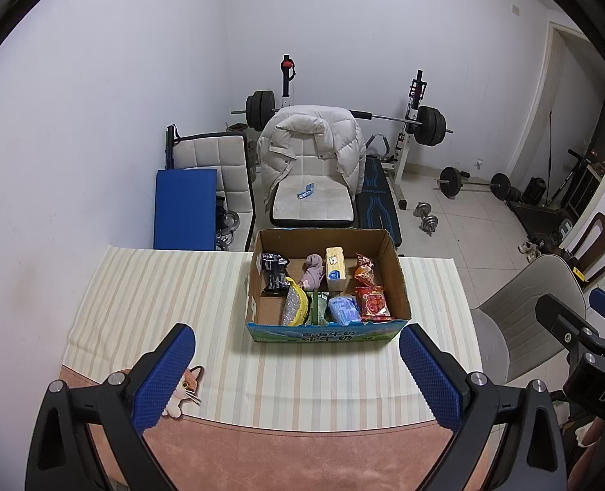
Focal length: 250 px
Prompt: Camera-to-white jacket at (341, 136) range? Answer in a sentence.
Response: The z-distance from the camera to the white jacket at (341, 136) is 125.9cm.

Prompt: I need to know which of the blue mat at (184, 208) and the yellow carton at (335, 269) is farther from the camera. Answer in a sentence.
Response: Depth comparison of the blue mat at (184, 208) and the yellow carton at (335, 269): the farther is the blue mat.

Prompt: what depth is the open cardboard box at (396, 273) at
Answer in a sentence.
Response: The camera depth at the open cardboard box at (396, 273) is 54.9cm.

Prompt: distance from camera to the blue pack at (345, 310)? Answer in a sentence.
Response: The blue pack at (345, 310) appears at a camera distance of 54.3cm.

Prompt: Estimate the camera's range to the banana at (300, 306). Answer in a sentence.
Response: The distance from the camera to the banana at (300, 306) comes out to 54.0cm.

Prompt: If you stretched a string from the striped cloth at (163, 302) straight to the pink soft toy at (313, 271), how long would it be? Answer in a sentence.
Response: As the crow flies, the striped cloth at (163, 302) to the pink soft toy at (313, 271) is 40.6cm.

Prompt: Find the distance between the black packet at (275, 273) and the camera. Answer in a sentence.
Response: The distance between the lens and the black packet at (275, 273) is 62.0cm.

